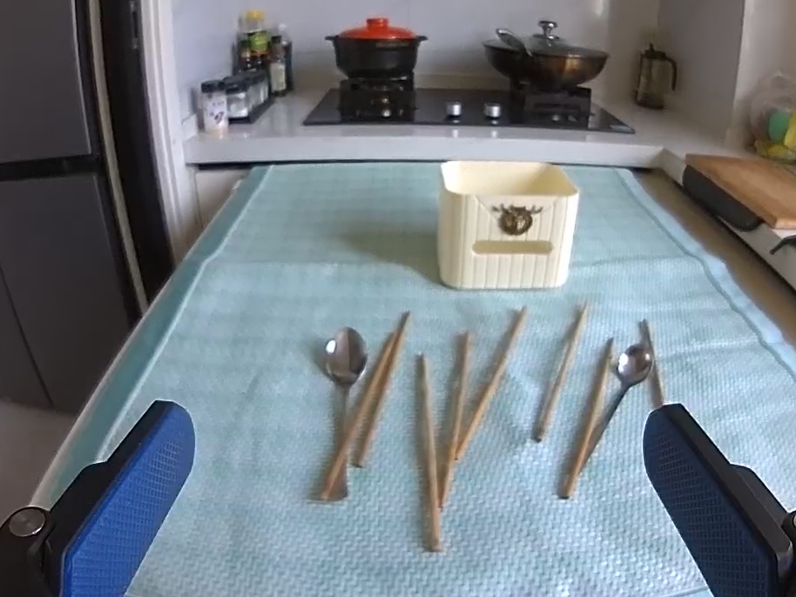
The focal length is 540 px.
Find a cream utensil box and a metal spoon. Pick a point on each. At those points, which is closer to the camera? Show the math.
Cream utensil box: at (504, 214), depth ≈ 61.5 cm
Metal spoon: at (344, 355), depth ≈ 52.1 cm
Compare the depths: 52.1 < 61.5
Answer: metal spoon
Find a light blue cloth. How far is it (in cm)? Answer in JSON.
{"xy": [262, 575], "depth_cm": 31.5}
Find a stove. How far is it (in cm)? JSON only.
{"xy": [364, 100], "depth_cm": 125.9}
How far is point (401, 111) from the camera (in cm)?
124.3
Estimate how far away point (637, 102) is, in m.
1.480
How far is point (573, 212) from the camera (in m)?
0.621
